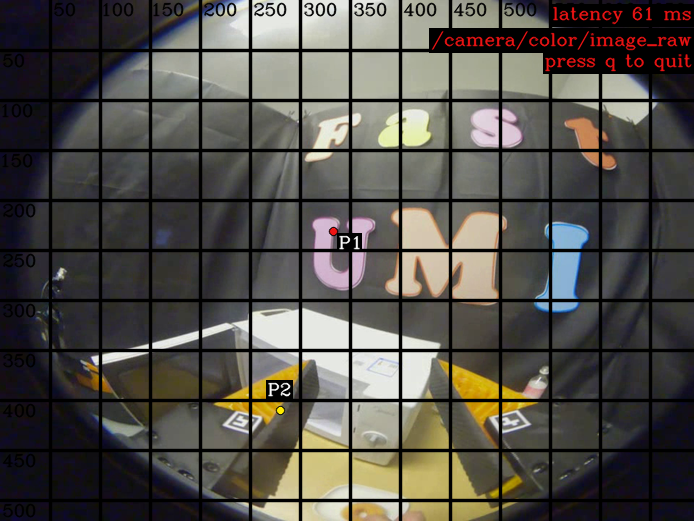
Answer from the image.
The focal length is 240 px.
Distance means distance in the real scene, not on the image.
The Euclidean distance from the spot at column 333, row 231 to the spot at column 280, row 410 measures 85.4 cm.
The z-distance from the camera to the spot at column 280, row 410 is 8.1 cm.
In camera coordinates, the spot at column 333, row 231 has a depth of 91.0 cm.
